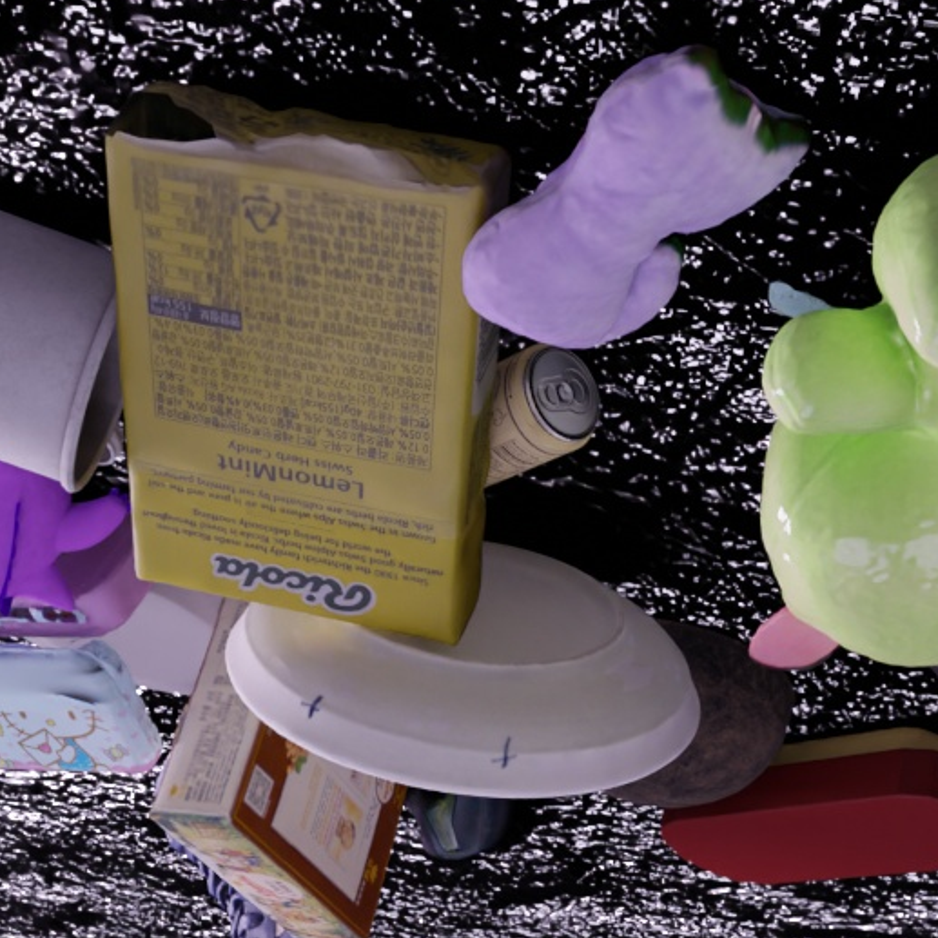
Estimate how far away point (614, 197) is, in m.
0.449
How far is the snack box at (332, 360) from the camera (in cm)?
54.1
